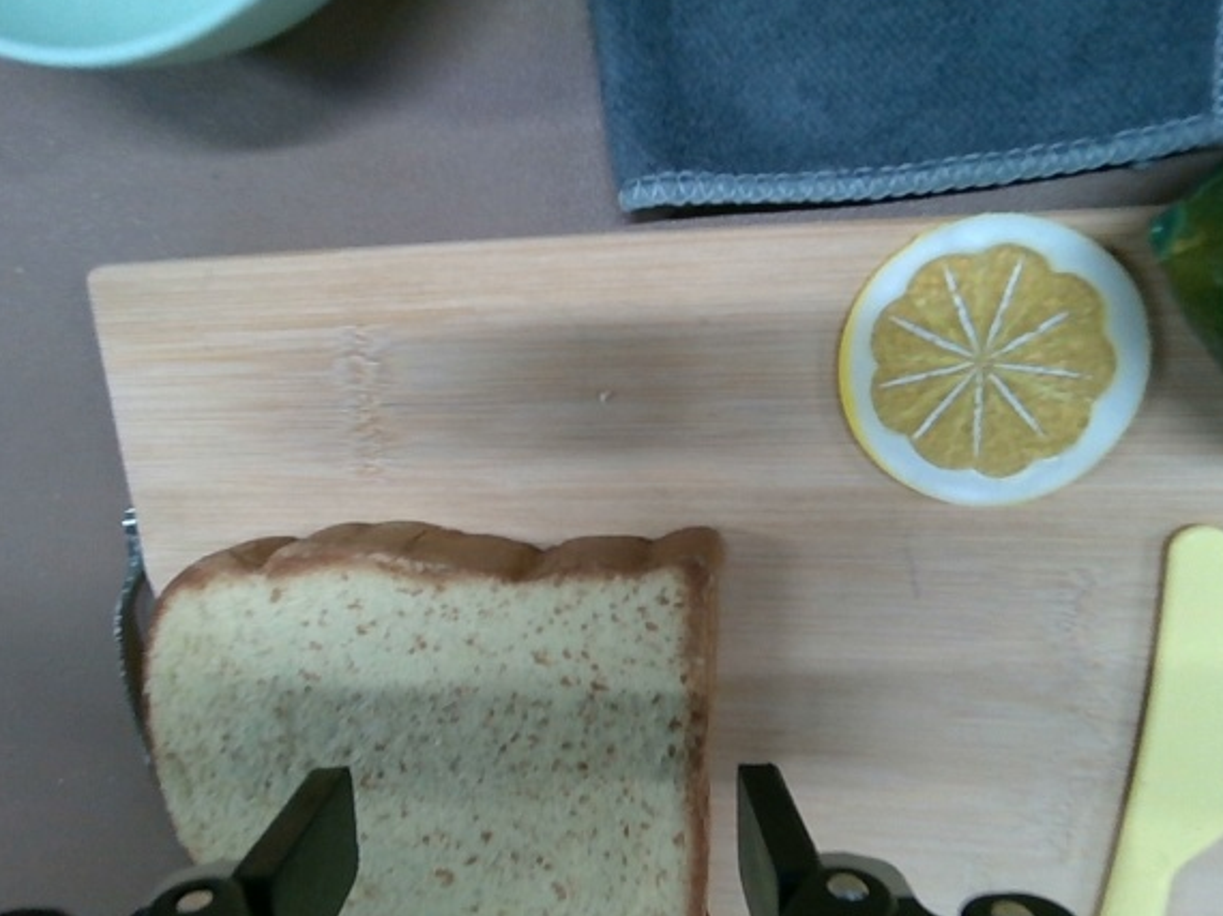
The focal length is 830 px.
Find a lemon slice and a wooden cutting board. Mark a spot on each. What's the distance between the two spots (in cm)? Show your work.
Lemon slice: pixel (994, 348), depth ≈ 16.4 cm
Wooden cutting board: pixel (932, 659), depth ≈ 18.6 cm
Difference across the image ≈ 6.6 cm
Depth difference = 18.6 - 16.4 = 2.2 cm
Straight-line distance = √(difference across the image² + depth difference²) = √(6.6² + 2.2²) = 7.0 cm
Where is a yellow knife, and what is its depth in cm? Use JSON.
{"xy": [1185, 799], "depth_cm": 18.2}
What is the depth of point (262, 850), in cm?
12.3
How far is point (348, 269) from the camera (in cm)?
18.5
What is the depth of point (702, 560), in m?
0.17
